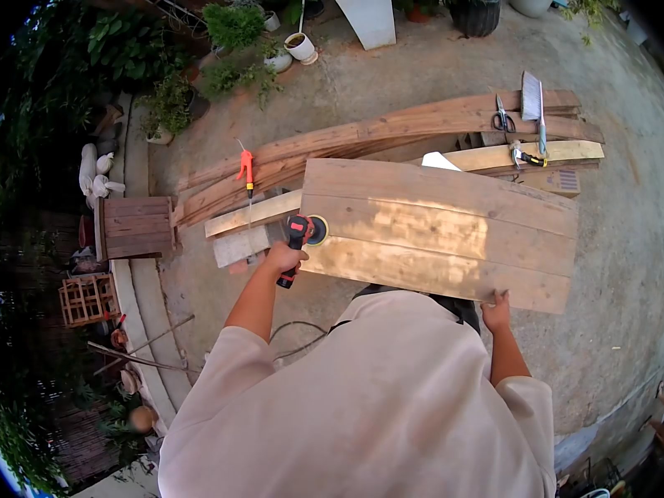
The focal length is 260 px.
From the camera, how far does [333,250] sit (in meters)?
0.781

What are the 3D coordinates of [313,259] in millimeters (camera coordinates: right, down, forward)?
(-58, 32, 806)

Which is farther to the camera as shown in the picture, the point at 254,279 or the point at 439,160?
the point at 439,160

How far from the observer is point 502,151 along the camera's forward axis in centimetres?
71.2

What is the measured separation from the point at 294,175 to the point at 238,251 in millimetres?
495

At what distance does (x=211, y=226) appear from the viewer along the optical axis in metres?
1.158

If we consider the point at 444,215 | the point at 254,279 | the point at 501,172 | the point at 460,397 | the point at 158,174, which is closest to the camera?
the point at 460,397

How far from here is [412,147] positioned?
1.377 metres

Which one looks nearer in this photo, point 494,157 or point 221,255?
point 494,157

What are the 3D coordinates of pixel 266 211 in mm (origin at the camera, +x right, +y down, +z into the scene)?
(-273, -159, 1038)

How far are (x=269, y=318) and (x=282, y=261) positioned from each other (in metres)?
0.141

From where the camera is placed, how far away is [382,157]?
4.640ft

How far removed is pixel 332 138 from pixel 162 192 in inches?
85.24

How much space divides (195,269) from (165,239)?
0.479m

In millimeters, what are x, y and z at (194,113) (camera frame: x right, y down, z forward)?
(-1172, -1182, 1735)

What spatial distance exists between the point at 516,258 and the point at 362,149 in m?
0.615

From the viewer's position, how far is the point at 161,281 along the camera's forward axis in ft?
7.283

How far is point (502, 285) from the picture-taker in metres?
0.603

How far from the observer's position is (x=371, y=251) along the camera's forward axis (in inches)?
29.43

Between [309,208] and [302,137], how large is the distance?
0.905 ft

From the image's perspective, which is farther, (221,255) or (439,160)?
(221,255)

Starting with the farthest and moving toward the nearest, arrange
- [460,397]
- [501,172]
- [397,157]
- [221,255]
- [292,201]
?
[397,157] > [221,255] > [292,201] > [501,172] > [460,397]

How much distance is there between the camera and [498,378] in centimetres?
37.9
